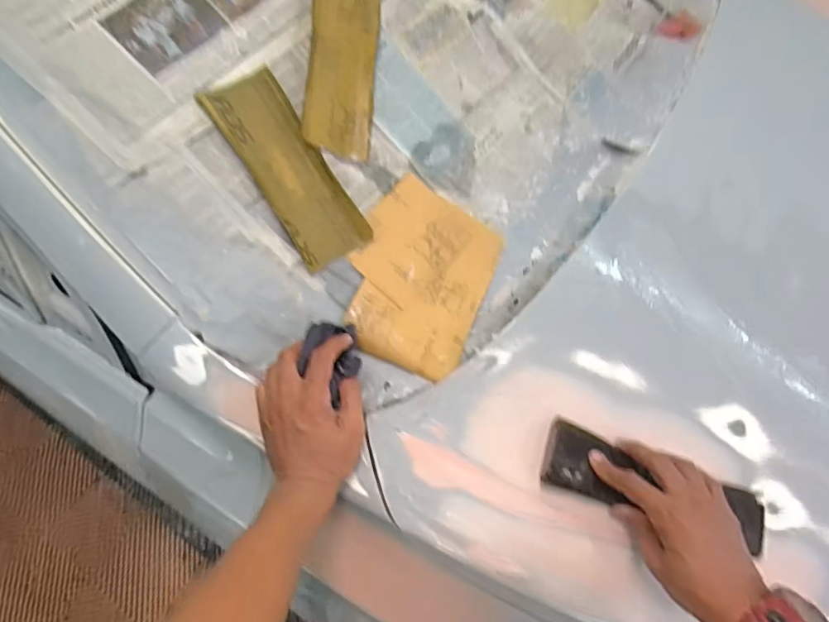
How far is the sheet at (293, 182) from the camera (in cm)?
59.1
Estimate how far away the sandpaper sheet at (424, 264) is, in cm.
62.1
